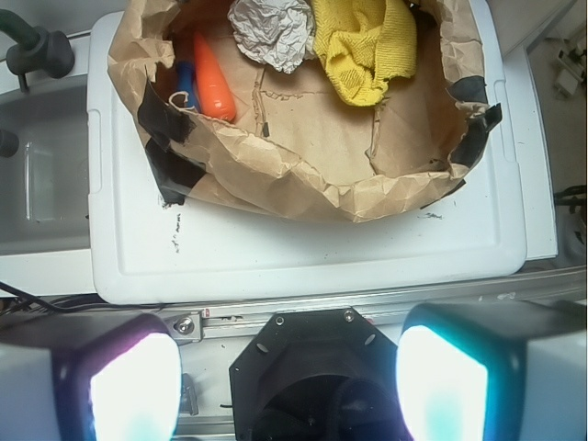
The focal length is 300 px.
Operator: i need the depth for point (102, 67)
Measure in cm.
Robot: About 28.5 cm.
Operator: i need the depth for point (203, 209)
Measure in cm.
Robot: About 27.8 cm.
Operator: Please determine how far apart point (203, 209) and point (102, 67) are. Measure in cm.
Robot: 17.7 cm or so.
